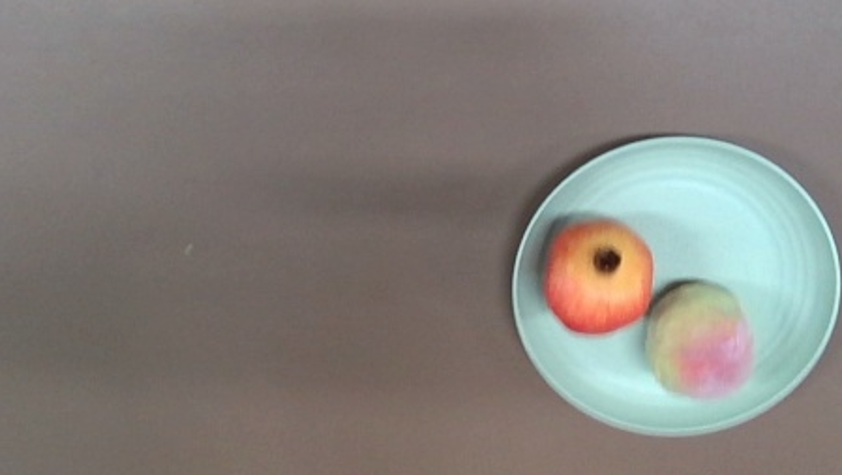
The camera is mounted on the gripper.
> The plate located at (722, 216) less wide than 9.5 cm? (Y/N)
N.
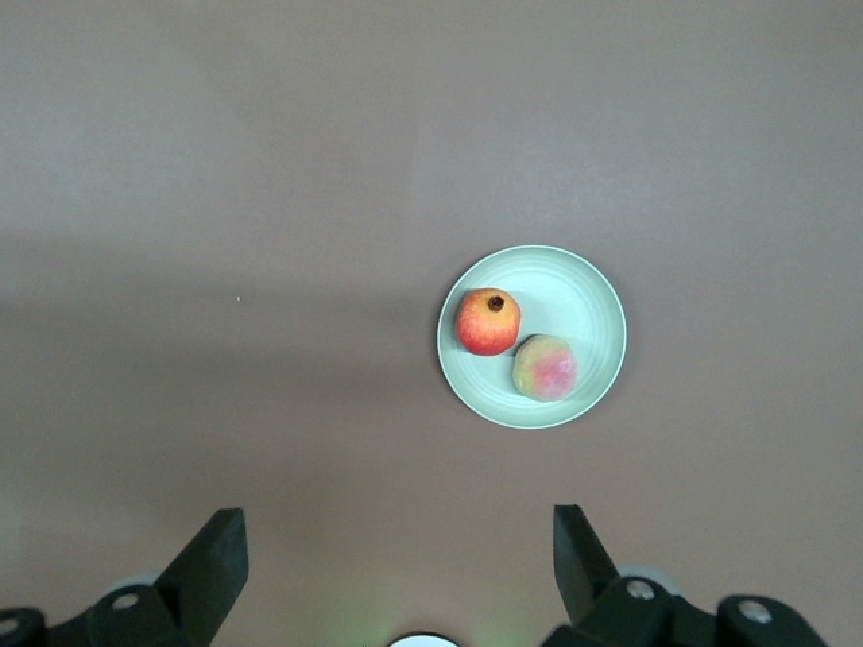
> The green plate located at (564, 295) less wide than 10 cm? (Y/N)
N.
